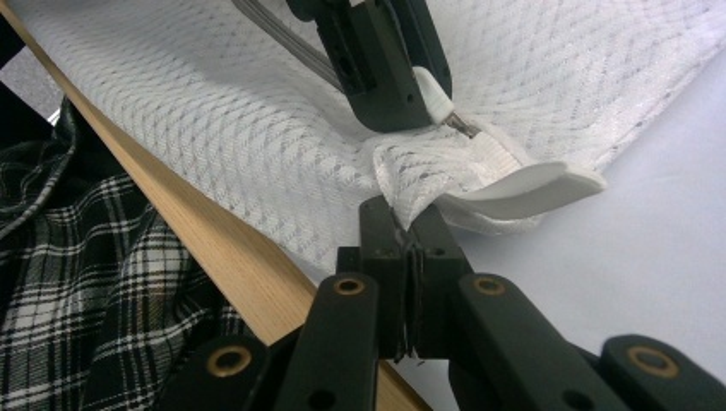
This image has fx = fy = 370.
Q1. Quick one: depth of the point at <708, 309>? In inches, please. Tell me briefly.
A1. 4.4 inches from the camera.

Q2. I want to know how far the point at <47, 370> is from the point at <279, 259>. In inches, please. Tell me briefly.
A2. I'd say 5.9 inches.

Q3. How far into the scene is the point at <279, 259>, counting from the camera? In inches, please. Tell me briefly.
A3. I'd estimate 6.4 inches.

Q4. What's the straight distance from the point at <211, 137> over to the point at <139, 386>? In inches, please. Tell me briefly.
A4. It comes to 5.4 inches.

